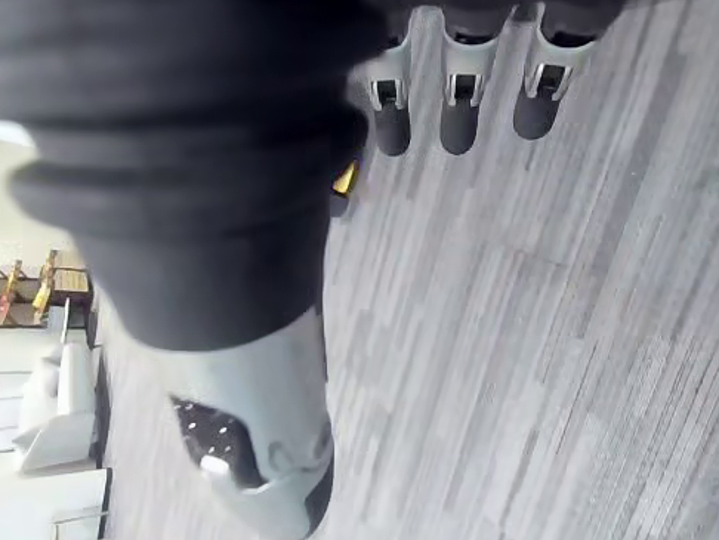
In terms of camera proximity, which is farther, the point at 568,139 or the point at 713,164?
the point at 568,139

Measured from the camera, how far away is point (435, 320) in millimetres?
954

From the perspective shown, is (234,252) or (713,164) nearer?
(234,252)

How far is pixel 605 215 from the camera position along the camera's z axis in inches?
26.02

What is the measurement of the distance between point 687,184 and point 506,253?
0.30 metres

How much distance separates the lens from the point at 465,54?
10.9 cm

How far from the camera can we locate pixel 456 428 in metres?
0.87

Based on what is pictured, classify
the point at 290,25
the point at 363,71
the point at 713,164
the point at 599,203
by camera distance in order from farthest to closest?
the point at 599,203 > the point at 713,164 > the point at 363,71 > the point at 290,25

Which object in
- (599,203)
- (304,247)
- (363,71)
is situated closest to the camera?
(304,247)

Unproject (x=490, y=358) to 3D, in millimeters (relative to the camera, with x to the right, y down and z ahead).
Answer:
(241, 163, 820)

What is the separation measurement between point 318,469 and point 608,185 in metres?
0.71

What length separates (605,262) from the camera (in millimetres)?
654

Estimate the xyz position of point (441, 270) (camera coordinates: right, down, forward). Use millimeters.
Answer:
(174, -1, 952)

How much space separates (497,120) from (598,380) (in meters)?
0.51

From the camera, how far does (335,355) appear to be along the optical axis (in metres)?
1.28

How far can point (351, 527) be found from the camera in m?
1.12

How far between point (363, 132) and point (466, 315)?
0.85 m

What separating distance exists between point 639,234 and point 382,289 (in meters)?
0.62

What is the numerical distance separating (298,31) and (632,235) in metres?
0.71

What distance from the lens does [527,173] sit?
0.79 m

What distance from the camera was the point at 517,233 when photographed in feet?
2.62

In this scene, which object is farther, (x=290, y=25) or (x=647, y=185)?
(x=647, y=185)

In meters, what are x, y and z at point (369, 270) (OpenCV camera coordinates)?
(0.024, -0.002, 1.185)
